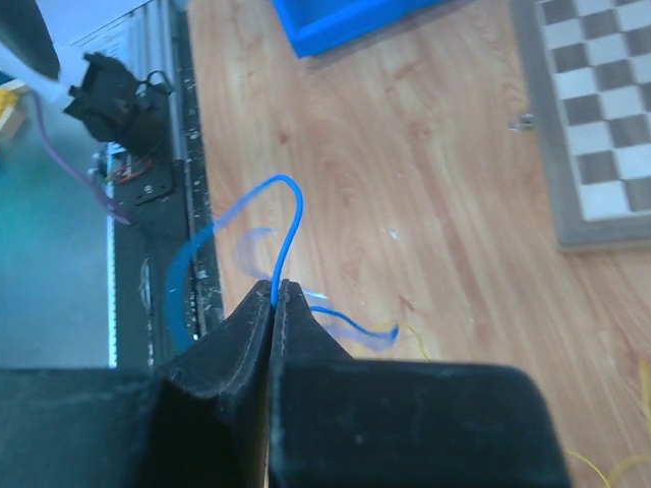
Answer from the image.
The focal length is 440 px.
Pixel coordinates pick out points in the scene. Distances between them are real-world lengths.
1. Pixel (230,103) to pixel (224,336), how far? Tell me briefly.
About 22.5 in, straight-line.
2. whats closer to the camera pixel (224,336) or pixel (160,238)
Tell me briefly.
Pixel (224,336) is the nearer one.
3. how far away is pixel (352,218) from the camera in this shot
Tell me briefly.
Estimated at 19.4 in.
